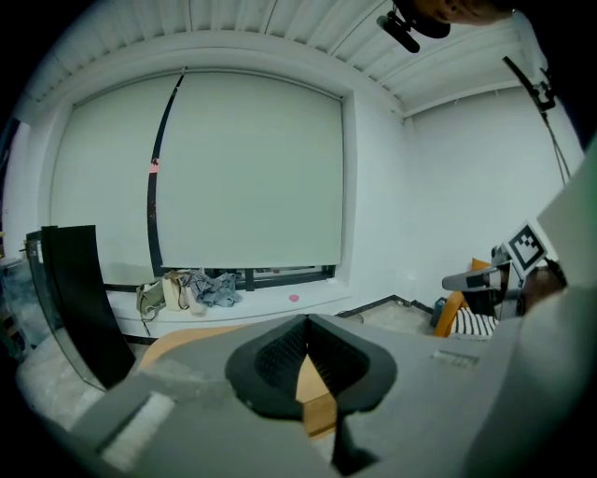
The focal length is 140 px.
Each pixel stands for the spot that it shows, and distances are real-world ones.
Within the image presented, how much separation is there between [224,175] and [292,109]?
880 mm

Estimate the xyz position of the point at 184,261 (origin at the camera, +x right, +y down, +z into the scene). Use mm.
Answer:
(-974, 181, 979)

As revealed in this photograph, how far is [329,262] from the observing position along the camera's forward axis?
4.463 ft

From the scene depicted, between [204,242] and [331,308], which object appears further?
[331,308]

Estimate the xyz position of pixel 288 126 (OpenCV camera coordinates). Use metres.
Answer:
(-0.100, -1.011, 1.043)

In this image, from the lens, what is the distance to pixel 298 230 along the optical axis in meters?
1.216

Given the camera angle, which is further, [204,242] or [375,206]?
[375,206]

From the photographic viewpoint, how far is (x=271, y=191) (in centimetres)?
109.9

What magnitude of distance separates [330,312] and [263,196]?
1237 mm

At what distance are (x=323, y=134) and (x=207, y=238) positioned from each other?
140.0cm

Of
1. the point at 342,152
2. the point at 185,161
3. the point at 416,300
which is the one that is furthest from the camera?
the point at 416,300

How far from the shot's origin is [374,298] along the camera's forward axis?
1.483m

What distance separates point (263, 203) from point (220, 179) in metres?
0.394

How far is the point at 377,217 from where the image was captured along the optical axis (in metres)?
1.298

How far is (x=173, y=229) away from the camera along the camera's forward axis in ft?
2.978

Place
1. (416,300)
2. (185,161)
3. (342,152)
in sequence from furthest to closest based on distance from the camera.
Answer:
1. (416,300)
2. (342,152)
3. (185,161)

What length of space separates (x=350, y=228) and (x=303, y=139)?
0.922 metres

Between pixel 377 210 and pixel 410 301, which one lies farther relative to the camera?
pixel 410 301

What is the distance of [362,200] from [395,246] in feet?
2.479

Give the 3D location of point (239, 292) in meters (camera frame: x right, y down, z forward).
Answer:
(-0.545, 0.470, 1.160)

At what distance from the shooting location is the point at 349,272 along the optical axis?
1295mm

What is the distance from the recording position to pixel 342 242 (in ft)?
4.492

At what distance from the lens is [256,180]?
1.047 metres
